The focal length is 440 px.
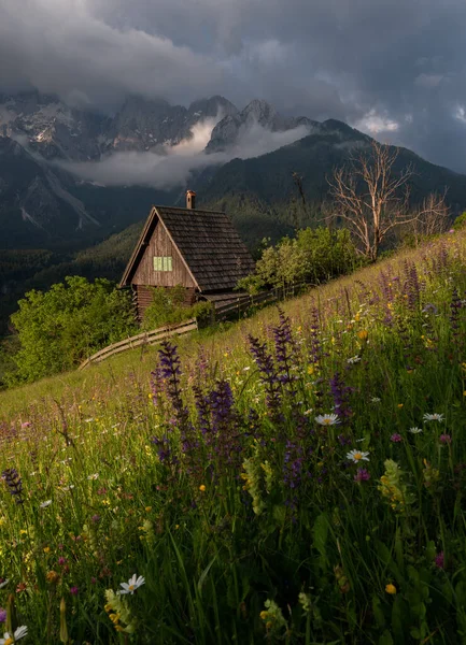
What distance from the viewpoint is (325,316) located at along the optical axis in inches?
238

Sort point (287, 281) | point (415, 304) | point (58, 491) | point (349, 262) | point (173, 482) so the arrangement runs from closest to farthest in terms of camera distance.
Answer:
point (173, 482) < point (58, 491) < point (415, 304) < point (349, 262) < point (287, 281)

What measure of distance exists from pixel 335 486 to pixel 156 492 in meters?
1.28

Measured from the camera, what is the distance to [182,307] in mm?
28719

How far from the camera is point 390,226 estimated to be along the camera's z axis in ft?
92.6

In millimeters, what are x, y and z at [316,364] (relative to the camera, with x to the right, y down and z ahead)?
(729, 369, 3842)

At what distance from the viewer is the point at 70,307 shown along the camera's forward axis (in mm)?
41750

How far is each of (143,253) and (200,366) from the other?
32.4 m

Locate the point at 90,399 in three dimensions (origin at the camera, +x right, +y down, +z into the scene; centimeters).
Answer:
(-238, 129, 739)

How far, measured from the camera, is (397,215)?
28.5 m

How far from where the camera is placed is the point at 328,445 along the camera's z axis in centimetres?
200

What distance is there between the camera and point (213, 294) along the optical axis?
104ft

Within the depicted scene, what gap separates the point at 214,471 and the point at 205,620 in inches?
29.9

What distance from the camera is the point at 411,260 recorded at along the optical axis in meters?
8.99

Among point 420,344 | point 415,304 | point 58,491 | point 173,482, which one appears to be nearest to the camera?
point 173,482

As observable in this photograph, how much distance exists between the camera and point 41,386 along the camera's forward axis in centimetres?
2084

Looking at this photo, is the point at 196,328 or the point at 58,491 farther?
the point at 196,328

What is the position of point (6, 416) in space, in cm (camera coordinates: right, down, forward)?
(-531, 221, 1038)

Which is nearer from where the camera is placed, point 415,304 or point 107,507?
point 107,507

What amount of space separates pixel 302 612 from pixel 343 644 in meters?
0.21

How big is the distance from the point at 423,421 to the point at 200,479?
4.23 feet

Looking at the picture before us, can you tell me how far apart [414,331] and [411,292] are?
38cm

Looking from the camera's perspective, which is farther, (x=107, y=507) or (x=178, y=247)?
(x=178, y=247)
